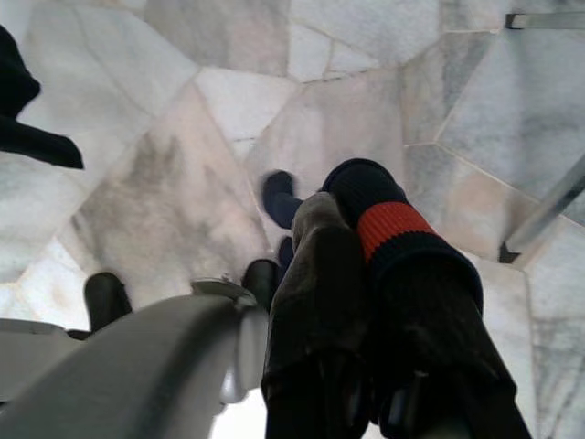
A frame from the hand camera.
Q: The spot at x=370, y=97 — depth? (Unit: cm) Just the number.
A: 65.1
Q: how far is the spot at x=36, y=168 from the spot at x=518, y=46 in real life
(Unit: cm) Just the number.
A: 88.5
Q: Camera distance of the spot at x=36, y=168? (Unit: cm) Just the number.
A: 66.5
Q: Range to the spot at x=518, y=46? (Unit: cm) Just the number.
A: 65.0
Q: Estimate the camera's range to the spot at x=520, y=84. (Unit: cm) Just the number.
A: 64.6
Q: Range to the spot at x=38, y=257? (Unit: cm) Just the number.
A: 65.7
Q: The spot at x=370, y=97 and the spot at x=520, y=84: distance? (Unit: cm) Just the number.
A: 26.2
